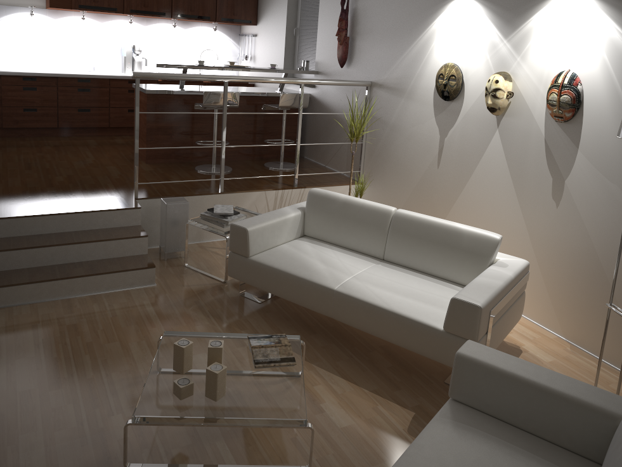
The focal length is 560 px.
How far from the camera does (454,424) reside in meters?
2.31

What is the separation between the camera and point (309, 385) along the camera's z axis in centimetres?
317

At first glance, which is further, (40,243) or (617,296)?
(40,243)

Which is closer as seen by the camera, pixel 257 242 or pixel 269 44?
pixel 257 242

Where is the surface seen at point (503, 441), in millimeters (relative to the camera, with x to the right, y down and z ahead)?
(721, 769, 2228)

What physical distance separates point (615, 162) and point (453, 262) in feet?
3.76

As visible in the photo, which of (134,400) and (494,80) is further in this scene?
(494,80)

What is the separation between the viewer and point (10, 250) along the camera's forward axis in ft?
12.7

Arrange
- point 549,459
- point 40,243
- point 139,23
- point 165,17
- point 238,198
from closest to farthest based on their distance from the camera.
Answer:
point 549,459, point 40,243, point 238,198, point 165,17, point 139,23

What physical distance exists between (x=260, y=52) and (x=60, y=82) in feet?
8.72

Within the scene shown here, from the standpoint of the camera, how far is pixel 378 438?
281cm

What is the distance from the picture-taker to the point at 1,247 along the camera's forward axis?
386cm

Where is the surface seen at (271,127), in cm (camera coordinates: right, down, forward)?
(-47, -124, 643)

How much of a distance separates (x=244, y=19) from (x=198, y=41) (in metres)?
0.87

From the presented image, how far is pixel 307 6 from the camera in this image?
21.8 ft

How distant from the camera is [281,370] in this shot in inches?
111

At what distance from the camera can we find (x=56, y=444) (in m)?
2.62

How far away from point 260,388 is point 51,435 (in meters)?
0.96

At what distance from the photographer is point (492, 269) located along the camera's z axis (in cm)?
337

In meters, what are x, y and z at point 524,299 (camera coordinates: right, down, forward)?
(1.35, 0.41, 3.63)

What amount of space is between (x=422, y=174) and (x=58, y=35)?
5.27 m

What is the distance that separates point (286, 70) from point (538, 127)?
3.17 meters

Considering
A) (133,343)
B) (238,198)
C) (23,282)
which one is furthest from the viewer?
(238,198)
